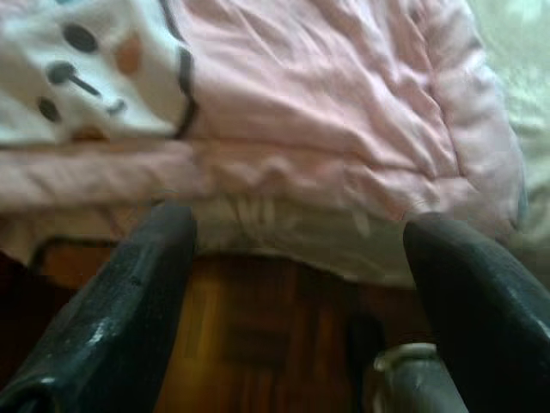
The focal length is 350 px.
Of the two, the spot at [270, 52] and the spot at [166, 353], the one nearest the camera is the spot at [166, 353].
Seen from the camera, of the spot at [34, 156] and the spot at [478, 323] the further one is the spot at [34, 156].
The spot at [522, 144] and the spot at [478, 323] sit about 26.0cm from each other.
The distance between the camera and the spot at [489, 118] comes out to 25.3cm.
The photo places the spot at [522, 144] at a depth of 26.6cm.
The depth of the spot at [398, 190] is 25.8cm.
